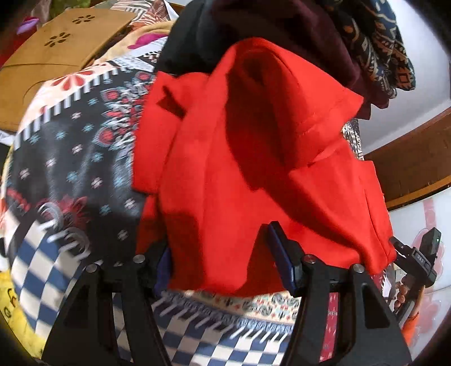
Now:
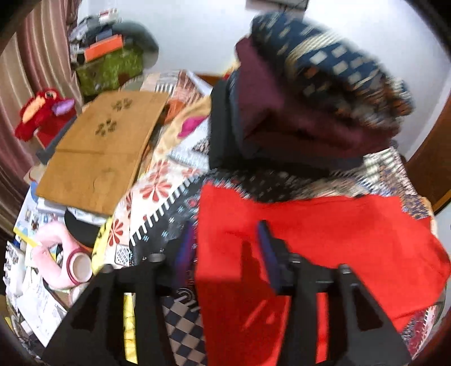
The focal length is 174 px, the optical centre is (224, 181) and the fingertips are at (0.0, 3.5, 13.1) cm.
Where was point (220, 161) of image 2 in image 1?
[168, 66]
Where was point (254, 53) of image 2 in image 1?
out of view
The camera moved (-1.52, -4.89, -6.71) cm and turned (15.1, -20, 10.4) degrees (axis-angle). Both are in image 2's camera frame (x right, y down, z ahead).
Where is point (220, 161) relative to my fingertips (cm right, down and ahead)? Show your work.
In image 1: (168, 66)
Lens distortion: too large to triangulate
Estimated depth ≈ 28.4 cm
Right of the camera ≈ -0.8 cm
Down from the camera ≈ -3.4 cm
Offset = (right, down, depth) - fingertips = (-0.8, -3.4, 28.4) - (0.0, 3.5, 13.1) = (-0.8, -6.9, 15.3) cm
Between the fingers? no
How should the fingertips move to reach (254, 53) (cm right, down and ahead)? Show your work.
In image 1: out of view, so can't triangulate
Estimated depth ≈ 17.0 cm
Right of the camera ≈ 3.7 cm
Down from the camera ≈ -16.0 cm
Offset = (right, down, depth) - fingertips = (3.7, -16.0, 17.0) - (0.0, 3.5, 13.1) = (3.7, -19.5, 3.9) cm
Between the fingers? no
